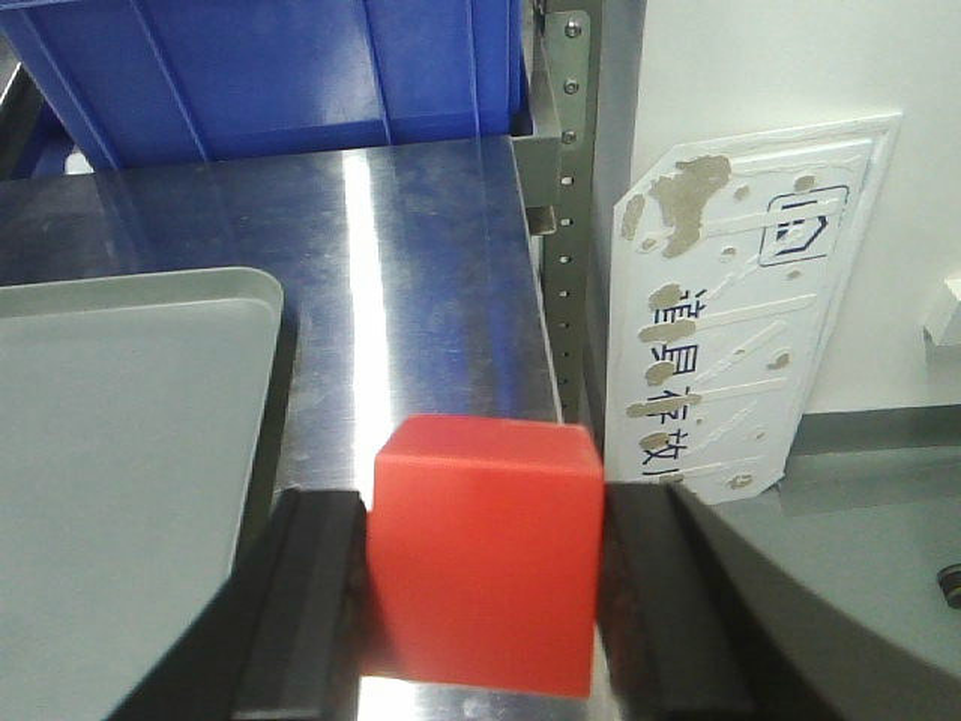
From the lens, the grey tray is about 37.2 centimeters away.
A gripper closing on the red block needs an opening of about 3.0 centimeters.
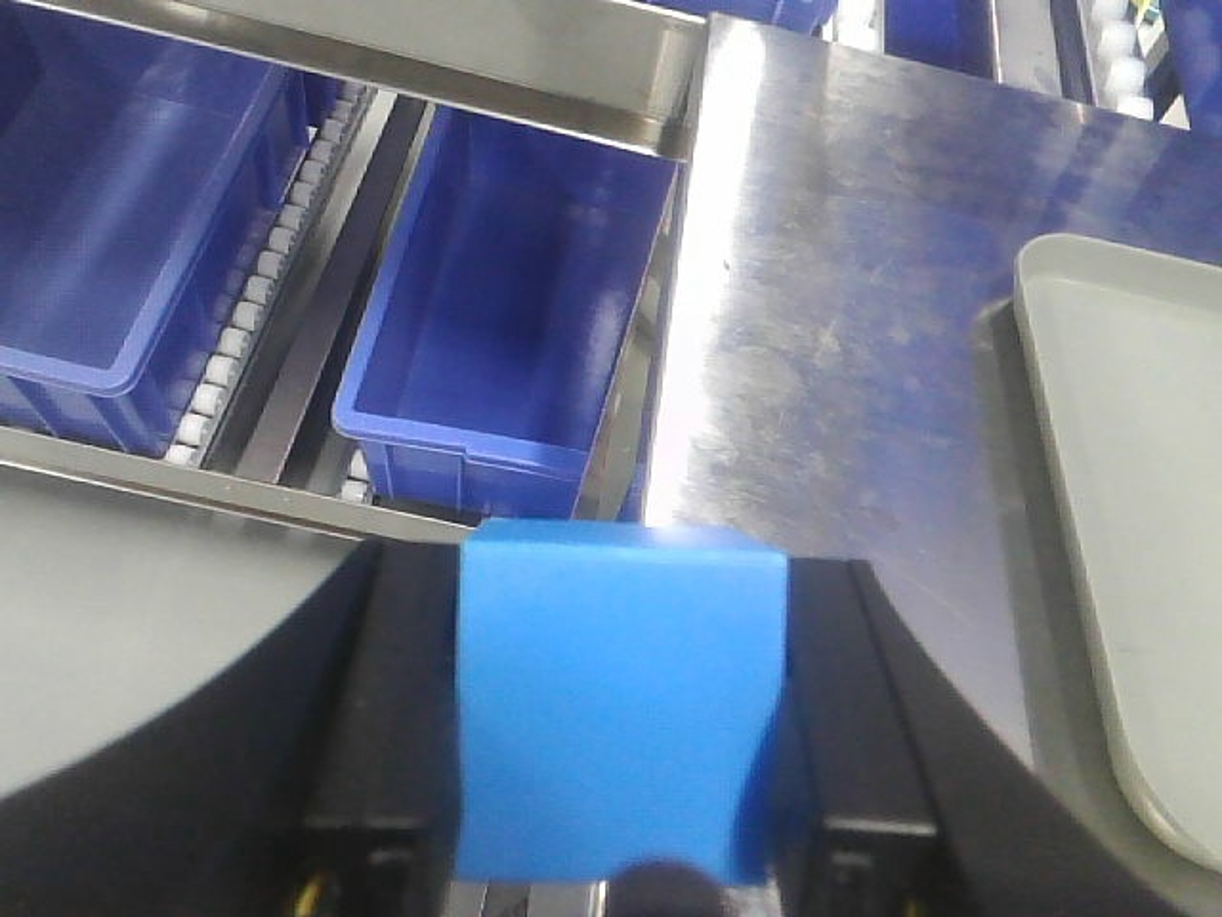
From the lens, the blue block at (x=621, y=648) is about 9.7 centimeters away.
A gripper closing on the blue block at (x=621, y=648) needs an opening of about 3.2 centimeters.
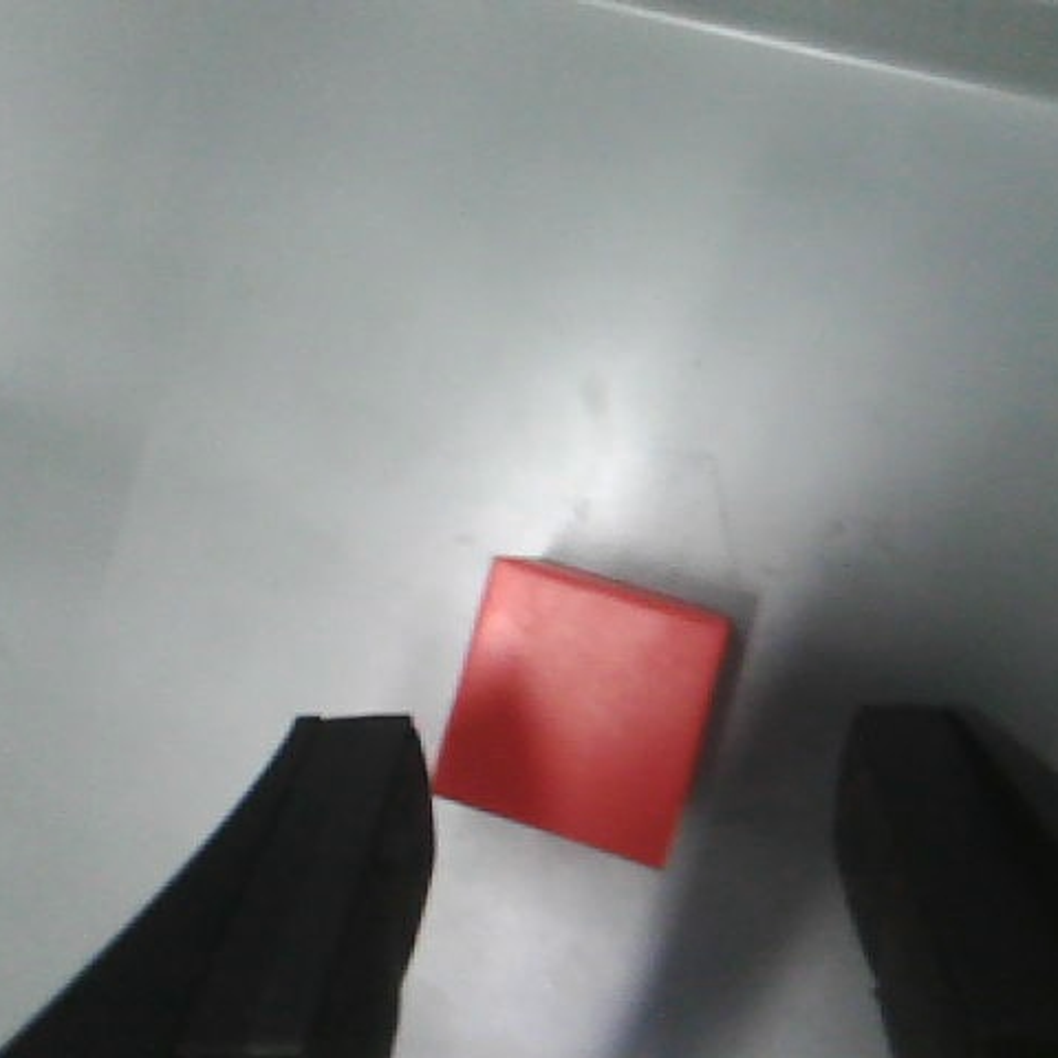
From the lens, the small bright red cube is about 14.1 centimeters away.
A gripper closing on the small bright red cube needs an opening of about 3.2 centimeters.
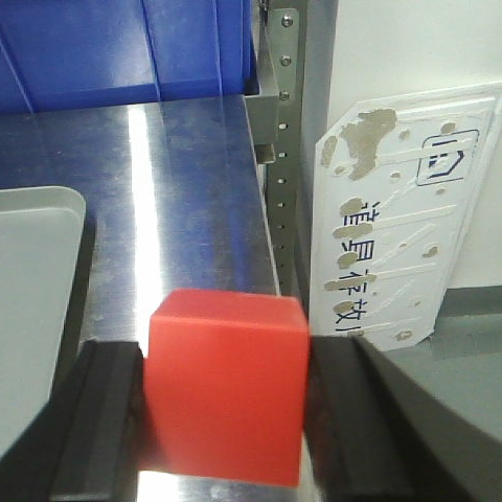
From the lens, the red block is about 9.6 centimeters away.
